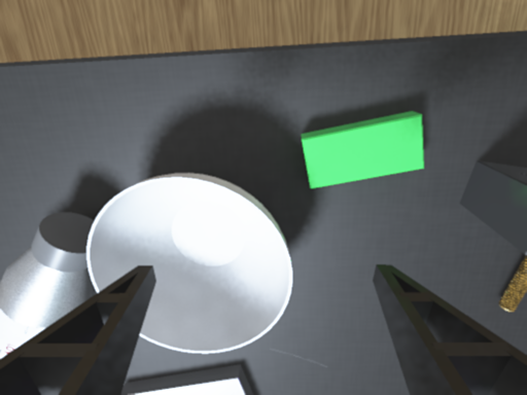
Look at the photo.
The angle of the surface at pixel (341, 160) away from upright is 90°.
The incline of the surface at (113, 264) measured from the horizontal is 69°.
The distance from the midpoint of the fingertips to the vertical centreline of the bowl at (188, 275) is 1.8 in.
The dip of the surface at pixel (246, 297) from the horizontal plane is 53°.
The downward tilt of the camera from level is 68°.
